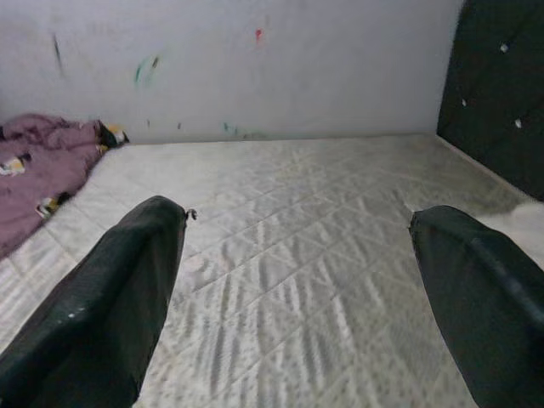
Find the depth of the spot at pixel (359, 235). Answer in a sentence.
I'd say 0.776 m.
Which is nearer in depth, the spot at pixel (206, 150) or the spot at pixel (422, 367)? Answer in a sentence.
The spot at pixel (422, 367) is in front.
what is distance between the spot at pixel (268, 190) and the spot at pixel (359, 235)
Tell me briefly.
Straight line: 0.304 m.
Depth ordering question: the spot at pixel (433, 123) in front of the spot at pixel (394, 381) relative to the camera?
No
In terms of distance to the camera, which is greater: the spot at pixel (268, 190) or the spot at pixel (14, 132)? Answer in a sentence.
The spot at pixel (14, 132) lies farther out.
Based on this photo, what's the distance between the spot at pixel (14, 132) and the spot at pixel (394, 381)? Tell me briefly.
Straight line: 1.446 m.
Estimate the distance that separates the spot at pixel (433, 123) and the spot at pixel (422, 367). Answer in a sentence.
It comes to 1.083 m.
